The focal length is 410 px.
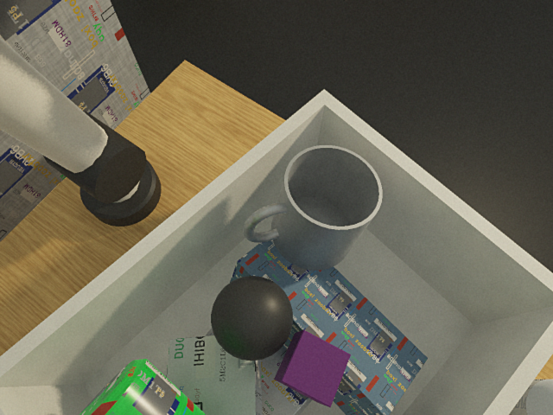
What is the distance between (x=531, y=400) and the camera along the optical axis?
0.364 m

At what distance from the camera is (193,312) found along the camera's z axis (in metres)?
0.496

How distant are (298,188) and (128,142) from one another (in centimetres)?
19.4

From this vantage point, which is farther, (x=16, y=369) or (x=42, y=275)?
(x=42, y=275)

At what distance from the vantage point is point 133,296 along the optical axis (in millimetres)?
396

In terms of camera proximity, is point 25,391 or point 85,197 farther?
point 85,197

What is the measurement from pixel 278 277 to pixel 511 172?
112.6 centimetres

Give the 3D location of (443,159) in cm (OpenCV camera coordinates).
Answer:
(51.8, -14.8, 126.8)

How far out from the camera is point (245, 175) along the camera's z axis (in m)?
0.391

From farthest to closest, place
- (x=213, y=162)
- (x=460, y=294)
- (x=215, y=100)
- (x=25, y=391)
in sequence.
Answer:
(x=215, y=100) > (x=213, y=162) > (x=460, y=294) > (x=25, y=391)

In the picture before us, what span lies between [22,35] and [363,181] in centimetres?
52.5

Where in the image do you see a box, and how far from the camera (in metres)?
(344,328), 0.390 metres

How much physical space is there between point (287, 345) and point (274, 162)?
0.191 meters

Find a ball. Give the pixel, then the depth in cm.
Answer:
[251, 318], 32.8 cm

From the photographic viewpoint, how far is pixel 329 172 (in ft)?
1.343

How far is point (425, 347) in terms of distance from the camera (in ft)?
1.582

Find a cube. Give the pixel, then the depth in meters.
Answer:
(313, 367), 0.326 meters

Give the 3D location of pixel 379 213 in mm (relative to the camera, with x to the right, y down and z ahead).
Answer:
(121, 7, 480)

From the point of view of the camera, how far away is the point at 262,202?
48.3 cm

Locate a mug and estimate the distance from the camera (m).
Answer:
(327, 200), 0.450 m

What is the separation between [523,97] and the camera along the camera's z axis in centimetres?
135.9
